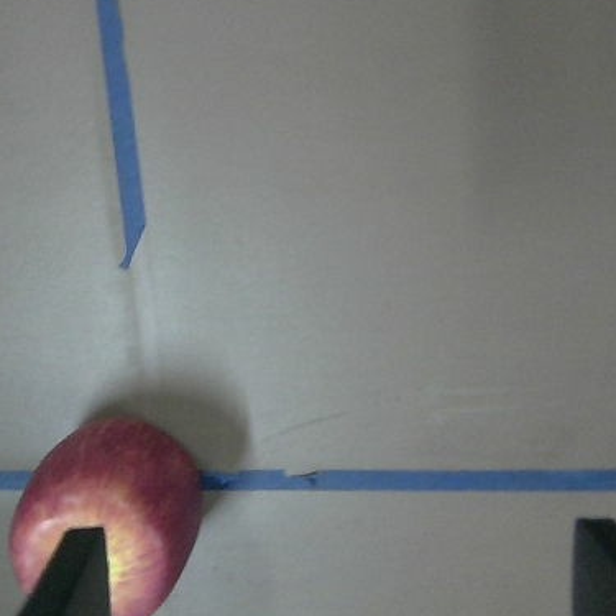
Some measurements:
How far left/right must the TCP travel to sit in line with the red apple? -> left by 2.9 in
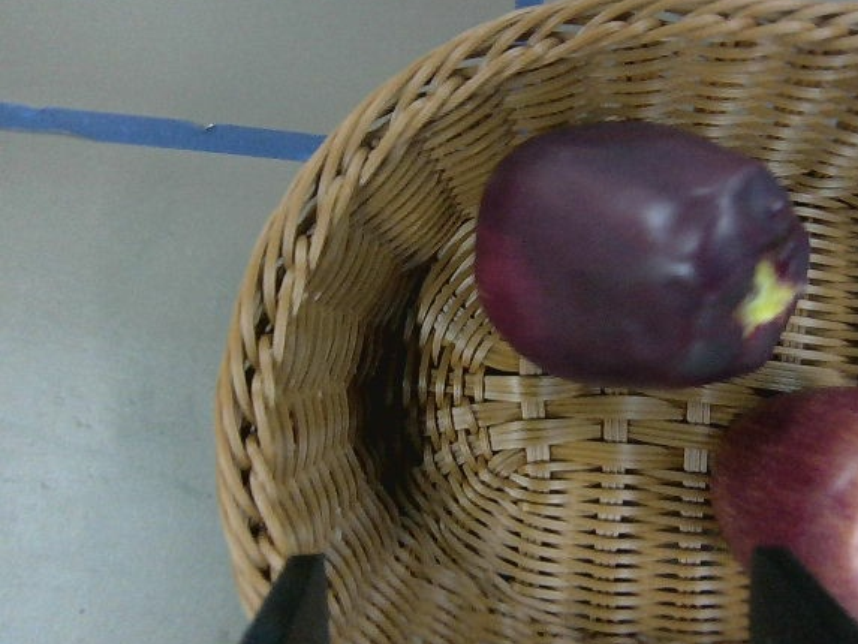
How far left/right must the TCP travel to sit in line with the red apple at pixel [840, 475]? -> right by 3.5 in
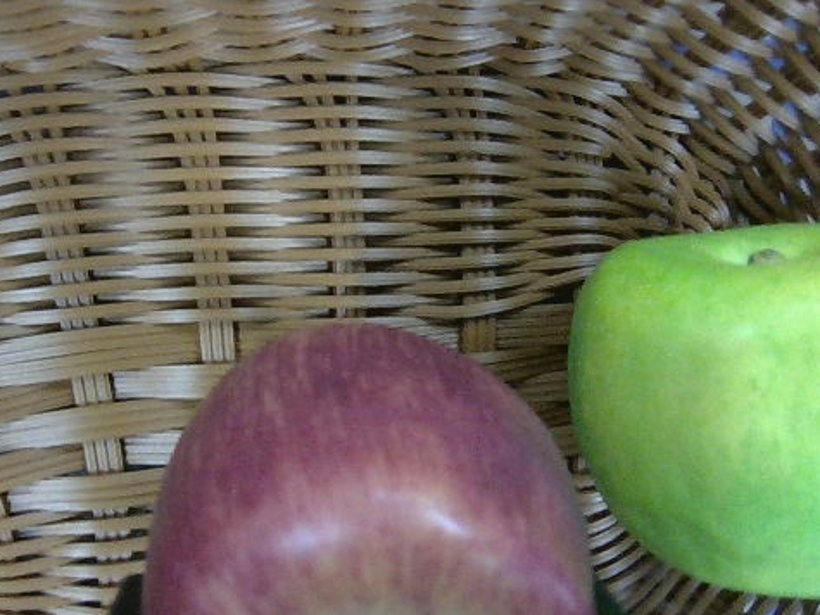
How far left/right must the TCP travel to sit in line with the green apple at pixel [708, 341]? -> right by 2.8 in
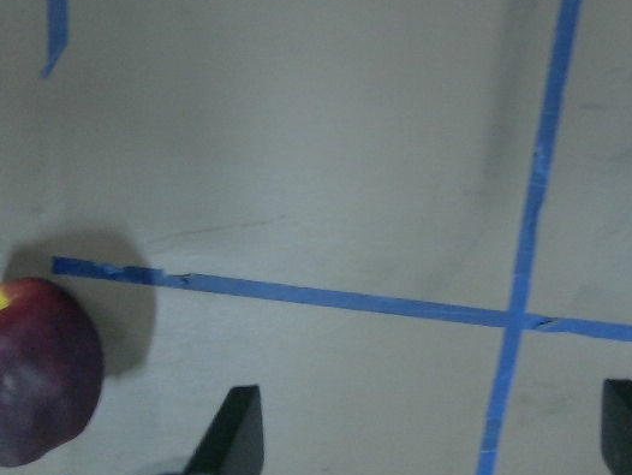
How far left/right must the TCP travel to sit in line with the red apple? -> left by 6.6 in
